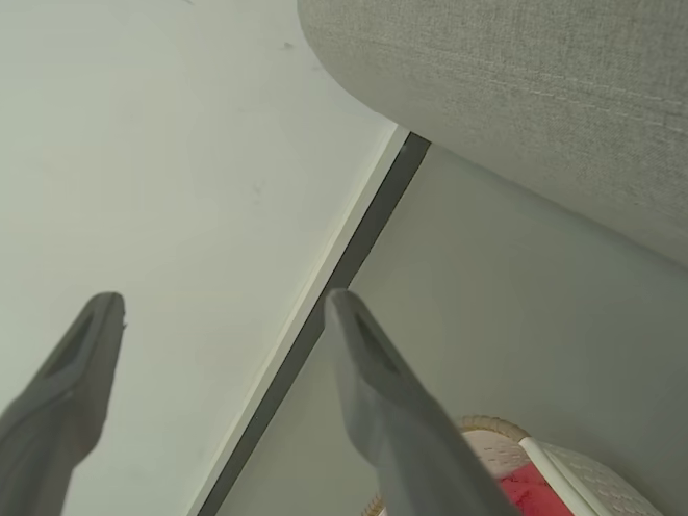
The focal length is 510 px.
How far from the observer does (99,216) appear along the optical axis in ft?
2.009

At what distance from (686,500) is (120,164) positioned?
2.089 feet

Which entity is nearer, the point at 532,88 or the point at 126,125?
the point at 532,88

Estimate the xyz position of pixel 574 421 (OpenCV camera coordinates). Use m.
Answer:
(0.211, 0.153, 0.507)

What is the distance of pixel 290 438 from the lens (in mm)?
843

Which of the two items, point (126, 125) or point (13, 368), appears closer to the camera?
point (126, 125)

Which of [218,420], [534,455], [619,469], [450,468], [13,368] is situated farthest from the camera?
[218,420]

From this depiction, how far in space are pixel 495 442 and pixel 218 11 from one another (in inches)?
20.06

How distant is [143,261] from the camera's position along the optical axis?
664 mm

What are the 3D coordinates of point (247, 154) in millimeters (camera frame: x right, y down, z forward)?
(-123, -134, 649)

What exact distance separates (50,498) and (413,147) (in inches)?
27.38

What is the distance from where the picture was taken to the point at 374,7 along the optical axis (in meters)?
0.322

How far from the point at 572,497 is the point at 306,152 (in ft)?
1.588

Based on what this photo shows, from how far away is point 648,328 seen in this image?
0.478m

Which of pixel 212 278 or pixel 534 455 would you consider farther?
pixel 212 278

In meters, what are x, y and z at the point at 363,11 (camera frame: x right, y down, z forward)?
(0.011, -0.154, 0.335)

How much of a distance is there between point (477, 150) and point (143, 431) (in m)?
0.733

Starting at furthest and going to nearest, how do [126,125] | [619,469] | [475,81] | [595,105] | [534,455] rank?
[126,125]
[619,469]
[534,455]
[475,81]
[595,105]

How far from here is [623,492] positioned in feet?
1.332

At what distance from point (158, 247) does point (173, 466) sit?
1.499 feet

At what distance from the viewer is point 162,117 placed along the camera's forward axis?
58.7 centimetres

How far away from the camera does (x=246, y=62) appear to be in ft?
1.956

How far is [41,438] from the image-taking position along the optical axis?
0.227 ft
